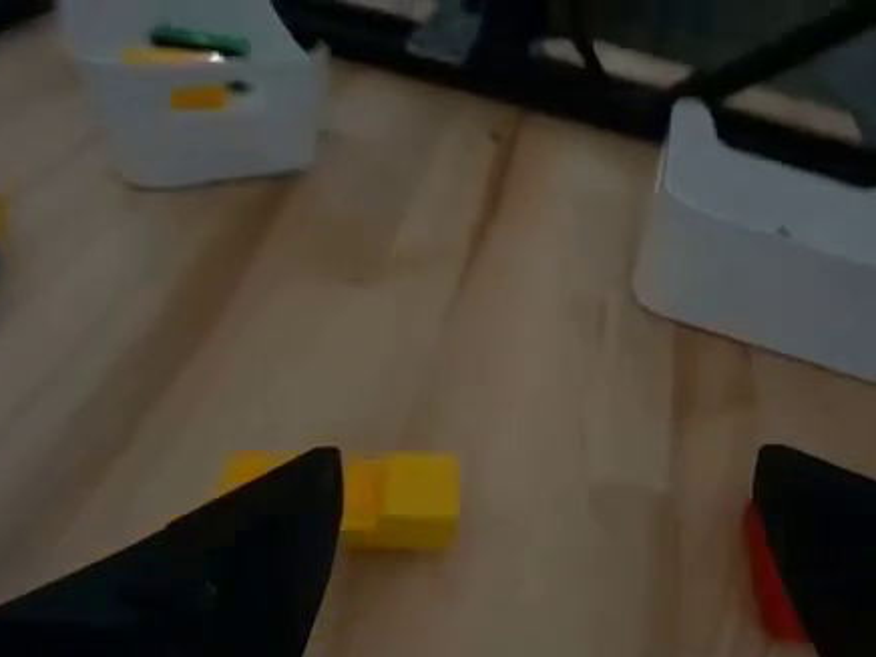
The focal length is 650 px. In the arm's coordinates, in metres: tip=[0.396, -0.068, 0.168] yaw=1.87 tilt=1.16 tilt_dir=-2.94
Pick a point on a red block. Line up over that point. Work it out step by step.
Red block: at (770, 603)
Where the gripper would land: below the picture
Gap right in the picture ≈ 0.142 m
Gap up in the picture ≈ 0.063 m
Picture right, in the arm's axes = (cos(yaw), sin(yaw)) = (cos(1.87), sin(1.87)) = (-0.295, 0.956)
Picture up, in the arm's axes = (-sin(yaw), cos(yaw)) = (-0.956, -0.295)
Move = gap right × picture right + gap up × picture up = 0.142 × (-0.295, 0.956) + 0.063 × (-0.956, -0.295) = (-0.102, 0.117) m
Target = tip + move = (0.396, -0.068) + (-0.102, 0.117) = (0.294, 0.049) m
Distance to move = √((-0.102)² + 0.117²) = 0.155 m
Lined up to begin with (within 0.02 m)? 0.155 ≥ 0.02, so no
